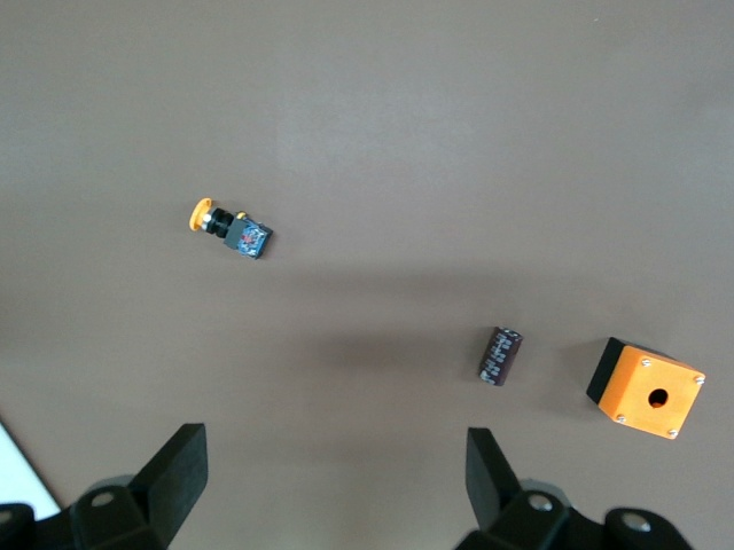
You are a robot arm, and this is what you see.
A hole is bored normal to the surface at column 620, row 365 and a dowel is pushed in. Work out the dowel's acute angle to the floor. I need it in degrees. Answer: 1°
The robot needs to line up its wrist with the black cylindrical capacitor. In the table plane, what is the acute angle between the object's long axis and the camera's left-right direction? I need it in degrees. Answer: 72°
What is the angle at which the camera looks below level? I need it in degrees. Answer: 80°
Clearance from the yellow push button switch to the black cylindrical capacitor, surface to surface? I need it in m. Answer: 0.100 metres
